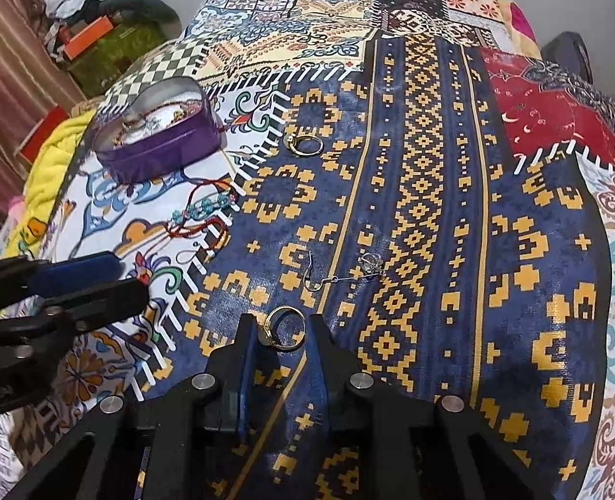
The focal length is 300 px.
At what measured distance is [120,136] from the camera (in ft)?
0.622

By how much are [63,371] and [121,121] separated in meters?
0.193

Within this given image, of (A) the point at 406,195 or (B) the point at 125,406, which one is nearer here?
(B) the point at 125,406

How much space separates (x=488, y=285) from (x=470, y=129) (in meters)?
0.111

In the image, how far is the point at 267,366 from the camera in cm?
11.5

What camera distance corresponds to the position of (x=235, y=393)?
72 mm

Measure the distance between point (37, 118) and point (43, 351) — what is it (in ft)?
6.364

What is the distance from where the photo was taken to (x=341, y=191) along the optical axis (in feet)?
0.507

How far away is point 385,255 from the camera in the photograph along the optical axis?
0.135 metres

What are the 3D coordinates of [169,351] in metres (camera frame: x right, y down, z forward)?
(-0.063, 0.047, 0.123)

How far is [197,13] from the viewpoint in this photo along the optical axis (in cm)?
46.5

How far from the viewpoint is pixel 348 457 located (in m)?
0.085

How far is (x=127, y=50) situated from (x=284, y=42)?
1536mm

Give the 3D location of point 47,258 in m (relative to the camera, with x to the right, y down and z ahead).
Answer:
(-0.196, 0.006, 0.165)

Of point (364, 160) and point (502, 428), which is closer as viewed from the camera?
point (502, 428)

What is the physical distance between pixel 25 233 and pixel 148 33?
1.511m

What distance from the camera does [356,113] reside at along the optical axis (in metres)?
0.179

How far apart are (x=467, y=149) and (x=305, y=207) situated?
9.7 centimetres

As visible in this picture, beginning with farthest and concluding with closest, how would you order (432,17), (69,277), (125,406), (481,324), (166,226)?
(432,17), (166,226), (69,277), (481,324), (125,406)

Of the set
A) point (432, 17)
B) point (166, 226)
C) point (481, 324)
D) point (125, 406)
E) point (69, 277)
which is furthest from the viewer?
point (432, 17)

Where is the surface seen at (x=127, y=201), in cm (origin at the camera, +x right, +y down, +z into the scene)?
(-12.3, -3.4, 17.8)

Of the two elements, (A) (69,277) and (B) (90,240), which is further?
(B) (90,240)

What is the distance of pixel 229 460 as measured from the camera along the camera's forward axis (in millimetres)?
82
